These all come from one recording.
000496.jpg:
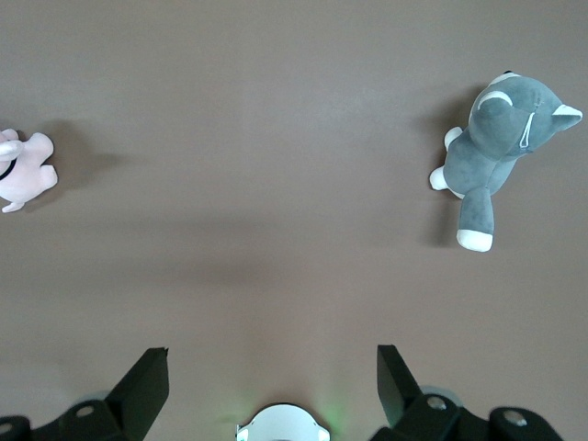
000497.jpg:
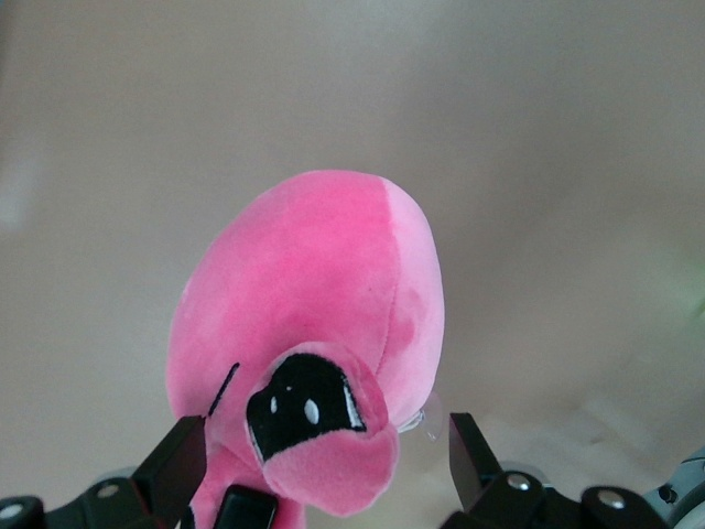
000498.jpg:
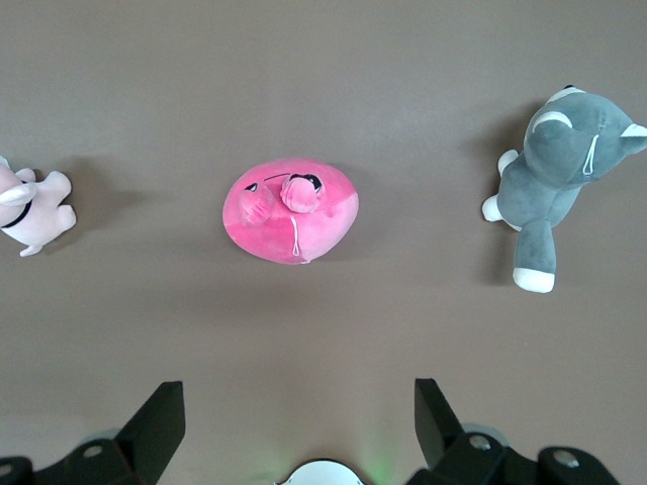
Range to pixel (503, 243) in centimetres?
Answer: 63.0
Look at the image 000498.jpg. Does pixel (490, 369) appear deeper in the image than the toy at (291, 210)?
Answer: yes
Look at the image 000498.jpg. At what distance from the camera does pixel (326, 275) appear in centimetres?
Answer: 65.2
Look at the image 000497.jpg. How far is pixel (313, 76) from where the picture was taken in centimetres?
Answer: 51.9
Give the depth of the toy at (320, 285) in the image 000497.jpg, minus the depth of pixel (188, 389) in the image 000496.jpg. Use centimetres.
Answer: -53.3
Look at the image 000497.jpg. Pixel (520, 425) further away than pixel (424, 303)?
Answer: yes
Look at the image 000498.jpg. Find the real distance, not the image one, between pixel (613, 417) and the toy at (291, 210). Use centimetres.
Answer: 67.5
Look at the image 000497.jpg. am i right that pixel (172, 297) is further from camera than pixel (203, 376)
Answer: yes
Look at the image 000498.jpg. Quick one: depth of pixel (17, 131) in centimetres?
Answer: 62.9
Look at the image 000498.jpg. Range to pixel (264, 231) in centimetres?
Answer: 49.7
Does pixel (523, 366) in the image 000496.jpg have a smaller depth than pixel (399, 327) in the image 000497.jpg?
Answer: no
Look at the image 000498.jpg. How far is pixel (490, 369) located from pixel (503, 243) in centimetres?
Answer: 22.2
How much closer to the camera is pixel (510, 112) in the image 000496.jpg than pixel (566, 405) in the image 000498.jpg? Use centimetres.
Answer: 20.1
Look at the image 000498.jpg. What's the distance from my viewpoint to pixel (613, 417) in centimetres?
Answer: 67.8
